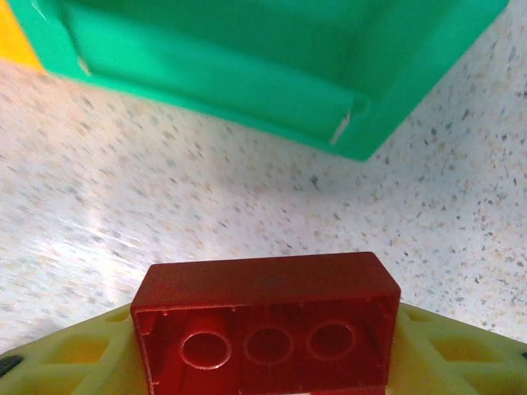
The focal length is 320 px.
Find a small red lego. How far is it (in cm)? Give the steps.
Pixel: (288, 324)
Endpoints: (134, 323), (394, 323)
Span in pixels = 394 - 134 = 260 px
Real span ≈ 6.3 cm
Distance = focal length * real span / span in pixels = 320 * 6.3 / 260 = 7.8 cm
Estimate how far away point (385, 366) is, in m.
0.081
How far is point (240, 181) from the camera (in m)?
0.153
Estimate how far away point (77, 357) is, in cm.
6.8
